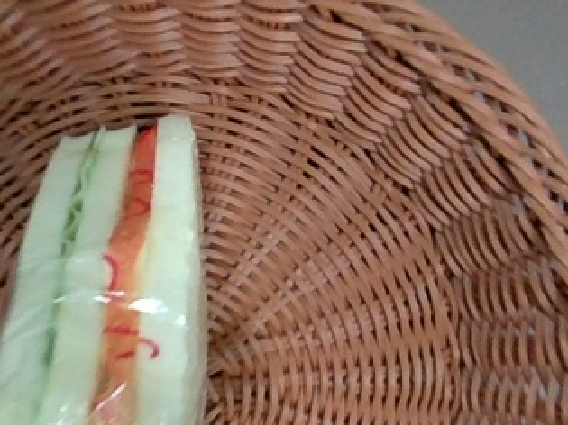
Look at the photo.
camera to the basket near 403,283 distance pls
Report lengths in metres. Roughly is fine. Answer in JSON.
=> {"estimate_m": 0.25}
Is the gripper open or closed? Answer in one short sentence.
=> No gripper is visible in the photo, so I can't tell.
how far the sandwich near 96,391 from the basket near 403,283
Report lengths in metres. Roughly is fine. Answer in JSON.
=> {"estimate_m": 0.13}
Estimate the camera's range to the point at 4,76. Report lengths in metres. Roughly is fine. Answer in JSON.
=> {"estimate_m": 0.23}
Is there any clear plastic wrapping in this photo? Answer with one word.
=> Yes
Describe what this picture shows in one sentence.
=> A sandwich in clear plastic wrap with red markings sits on the left side of a brown woven basket, with a plain grey surface visible at the top right.
Would you say the sandwich near 96,391 is behind the point at 390,72, depth-wise, from the camera's view? Answer in JSON.
=> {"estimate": false}
